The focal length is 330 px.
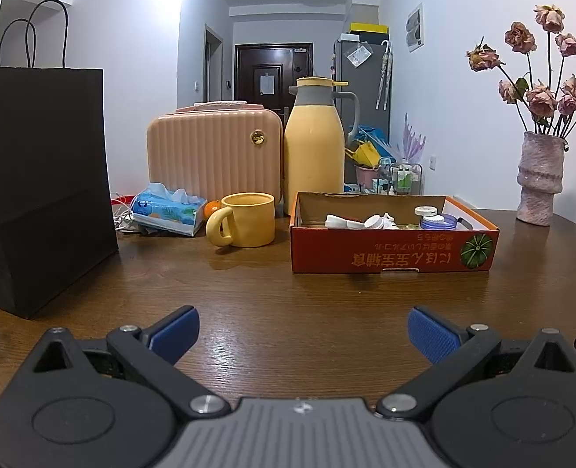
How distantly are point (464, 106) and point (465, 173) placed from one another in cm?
36.9

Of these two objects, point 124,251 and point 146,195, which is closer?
point 124,251

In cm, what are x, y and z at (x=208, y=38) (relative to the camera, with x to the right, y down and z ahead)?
(-101.3, -238.6, 344.9)

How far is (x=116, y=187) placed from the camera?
2942 millimetres

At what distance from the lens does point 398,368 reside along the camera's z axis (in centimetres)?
28.3

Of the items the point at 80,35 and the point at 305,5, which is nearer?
the point at 80,35

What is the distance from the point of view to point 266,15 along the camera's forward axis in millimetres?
4121

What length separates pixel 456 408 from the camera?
5.4cm

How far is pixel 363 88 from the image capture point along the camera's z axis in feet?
9.773

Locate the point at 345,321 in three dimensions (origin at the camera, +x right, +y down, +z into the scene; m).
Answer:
(0.065, 0.100, 0.364)

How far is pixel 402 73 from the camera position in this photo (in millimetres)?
2528

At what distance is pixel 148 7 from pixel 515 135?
310.2cm

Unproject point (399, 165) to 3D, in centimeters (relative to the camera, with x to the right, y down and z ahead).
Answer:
(77.1, -47.3, 215.6)

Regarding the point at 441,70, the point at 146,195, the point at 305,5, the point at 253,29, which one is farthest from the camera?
the point at 253,29

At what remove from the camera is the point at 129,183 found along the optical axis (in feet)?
9.594

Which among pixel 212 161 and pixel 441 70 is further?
pixel 441 70

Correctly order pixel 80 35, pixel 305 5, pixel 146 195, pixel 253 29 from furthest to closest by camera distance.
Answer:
pixel 253 29 > pixel 305 5 > pixel 80 35 > pixel 146 195

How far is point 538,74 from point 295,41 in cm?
427.4

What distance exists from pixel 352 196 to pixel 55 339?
24.70 inches

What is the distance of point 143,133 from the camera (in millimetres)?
2755

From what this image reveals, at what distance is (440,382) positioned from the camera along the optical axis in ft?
0.215

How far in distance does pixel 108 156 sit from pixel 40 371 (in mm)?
3352

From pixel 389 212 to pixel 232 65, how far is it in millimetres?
4697
